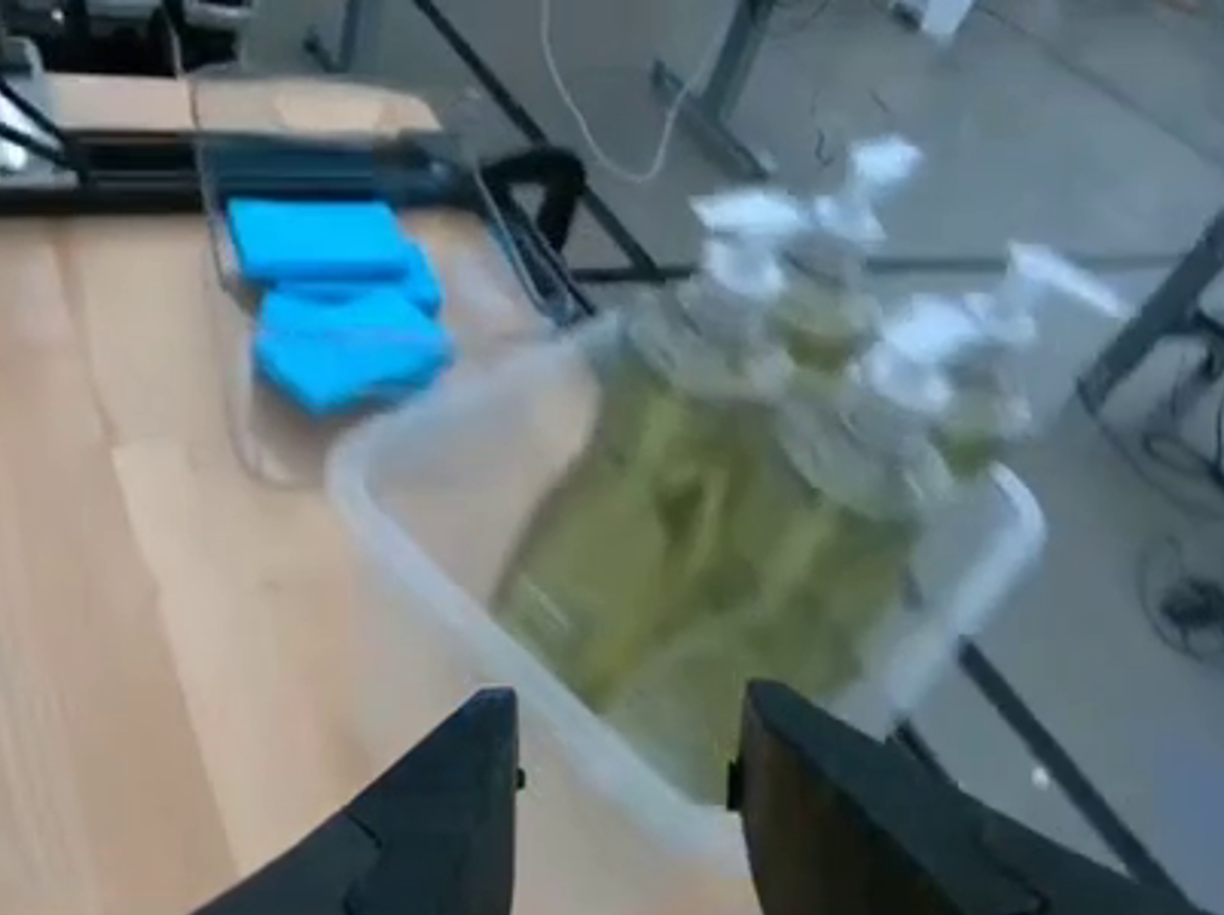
(1) Give me a length estimate for the blue sponge @ (346, 352). Measure in cm.
Solution: Approx. 11.4 cm.
